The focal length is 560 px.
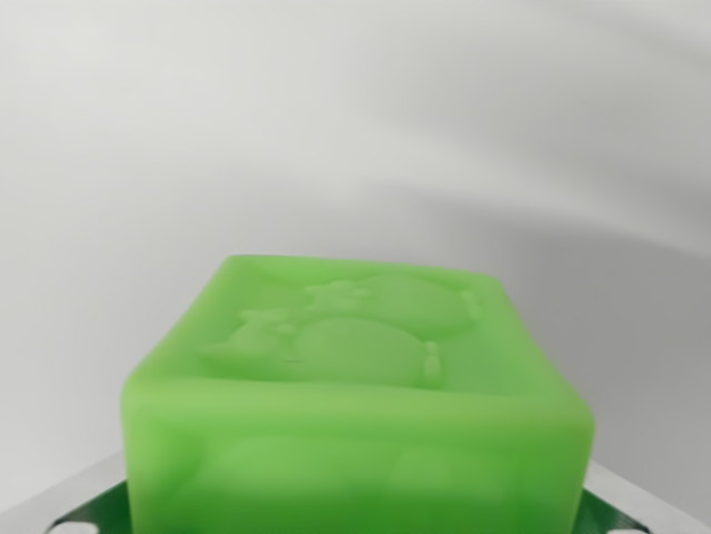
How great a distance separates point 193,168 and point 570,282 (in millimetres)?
160

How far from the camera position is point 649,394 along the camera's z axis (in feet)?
0.813

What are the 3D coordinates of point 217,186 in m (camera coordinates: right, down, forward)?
(-0.058, -0.033, 0.224)

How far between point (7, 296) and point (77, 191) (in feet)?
0.184

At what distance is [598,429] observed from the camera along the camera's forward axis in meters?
0.252

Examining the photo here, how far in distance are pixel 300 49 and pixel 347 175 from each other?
0.162ft

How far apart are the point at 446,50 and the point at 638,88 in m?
0.074

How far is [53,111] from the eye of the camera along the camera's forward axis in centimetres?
21.7

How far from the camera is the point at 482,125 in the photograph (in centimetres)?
21.7

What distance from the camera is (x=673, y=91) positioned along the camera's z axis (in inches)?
8.45

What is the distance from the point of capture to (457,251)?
23.1cm

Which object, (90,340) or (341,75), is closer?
(341,75)

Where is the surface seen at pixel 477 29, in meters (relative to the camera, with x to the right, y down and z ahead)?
(0.042, -0.088, 0.209)

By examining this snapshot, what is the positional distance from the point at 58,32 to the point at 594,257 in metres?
0.225

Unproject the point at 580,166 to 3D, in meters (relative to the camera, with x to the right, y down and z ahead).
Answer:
(0.085, -0.040, 0.222)

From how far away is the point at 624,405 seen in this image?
0.818 ft

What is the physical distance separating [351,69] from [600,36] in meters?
0.093

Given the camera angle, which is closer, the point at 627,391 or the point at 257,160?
the point at 257,160

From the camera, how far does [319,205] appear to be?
0.742ft

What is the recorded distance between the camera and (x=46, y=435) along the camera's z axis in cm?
25.4

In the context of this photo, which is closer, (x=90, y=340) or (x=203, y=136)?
(x=203, y=136)
